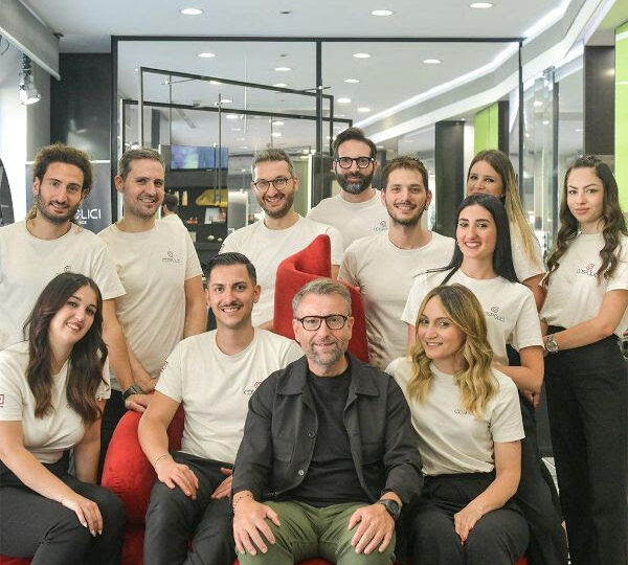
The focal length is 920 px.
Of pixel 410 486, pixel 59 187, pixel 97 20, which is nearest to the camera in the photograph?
pixel 410 486

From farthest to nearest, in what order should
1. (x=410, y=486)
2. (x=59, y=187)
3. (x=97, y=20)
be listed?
(x=97, y=20) > (x=59, y=187) > (x=410, y=486)

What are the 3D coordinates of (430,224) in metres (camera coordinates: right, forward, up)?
(1.16, 9.11, 0.58)

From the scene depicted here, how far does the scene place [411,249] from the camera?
12.0ft

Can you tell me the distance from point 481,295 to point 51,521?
5.36 ft

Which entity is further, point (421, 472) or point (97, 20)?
point (97, 20)

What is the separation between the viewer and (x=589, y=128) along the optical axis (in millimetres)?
7641

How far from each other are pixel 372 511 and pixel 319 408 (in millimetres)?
410

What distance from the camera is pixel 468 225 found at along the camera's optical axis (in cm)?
328

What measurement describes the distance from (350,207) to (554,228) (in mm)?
4345

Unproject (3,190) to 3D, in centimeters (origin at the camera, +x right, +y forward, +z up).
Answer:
(-255, 757, 75)

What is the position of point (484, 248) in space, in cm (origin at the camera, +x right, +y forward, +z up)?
(60, 327, 12)

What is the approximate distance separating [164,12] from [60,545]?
6.07 meters

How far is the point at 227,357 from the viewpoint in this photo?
3279 mm

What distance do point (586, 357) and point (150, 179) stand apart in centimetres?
188

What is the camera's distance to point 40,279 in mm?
3449

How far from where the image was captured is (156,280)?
378 cm

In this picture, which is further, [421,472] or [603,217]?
[603,217]

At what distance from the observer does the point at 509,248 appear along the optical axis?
10.9ft

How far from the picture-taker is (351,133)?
430 cm

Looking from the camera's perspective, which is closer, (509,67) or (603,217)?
(603,217)

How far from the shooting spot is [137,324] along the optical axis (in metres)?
3.77

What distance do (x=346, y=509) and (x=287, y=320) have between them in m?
0.81
